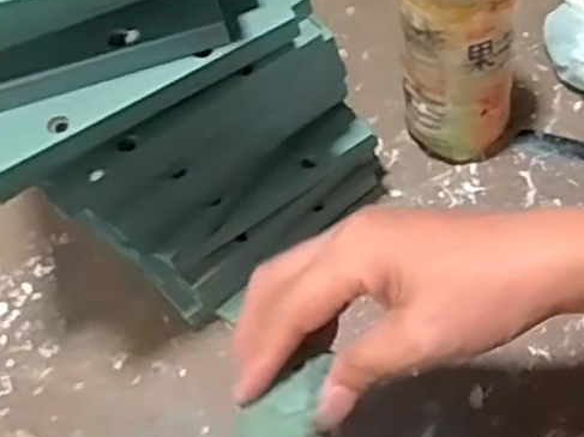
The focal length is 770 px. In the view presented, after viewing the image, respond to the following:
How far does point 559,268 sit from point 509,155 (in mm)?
265

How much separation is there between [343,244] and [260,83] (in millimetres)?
138

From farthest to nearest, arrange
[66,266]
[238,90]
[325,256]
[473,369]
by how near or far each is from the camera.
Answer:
[66,266] > [473,369] > [238,90] > [325,256]

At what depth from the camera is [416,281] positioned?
0.28 m

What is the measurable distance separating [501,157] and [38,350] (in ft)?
1.06

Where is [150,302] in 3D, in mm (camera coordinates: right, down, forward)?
(-85, 55, 528)

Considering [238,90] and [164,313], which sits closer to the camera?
[238,90]

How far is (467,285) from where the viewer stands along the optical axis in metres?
0.28

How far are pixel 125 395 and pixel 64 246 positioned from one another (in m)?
0.12

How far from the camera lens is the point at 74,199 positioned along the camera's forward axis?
38.2 cm

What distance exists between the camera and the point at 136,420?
490 mm

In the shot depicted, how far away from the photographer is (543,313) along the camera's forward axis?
10.97 inches

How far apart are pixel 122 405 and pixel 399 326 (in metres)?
0.27

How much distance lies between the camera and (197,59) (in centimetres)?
35.4

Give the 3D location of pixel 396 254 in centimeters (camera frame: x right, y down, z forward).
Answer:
(3.9, 1.3, 28.3)

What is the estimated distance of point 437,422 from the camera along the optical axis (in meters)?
0.44

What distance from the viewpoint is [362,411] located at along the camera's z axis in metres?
0.46

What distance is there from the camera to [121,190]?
0.40 meters

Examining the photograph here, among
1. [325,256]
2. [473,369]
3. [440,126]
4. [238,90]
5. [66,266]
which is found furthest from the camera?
[66,266]

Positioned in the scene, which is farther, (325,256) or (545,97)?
(545,97)

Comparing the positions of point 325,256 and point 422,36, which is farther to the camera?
point 422,36

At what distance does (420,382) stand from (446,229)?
199mm

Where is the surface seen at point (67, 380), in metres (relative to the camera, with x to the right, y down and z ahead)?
(-0.130, 0.100, 0.512)
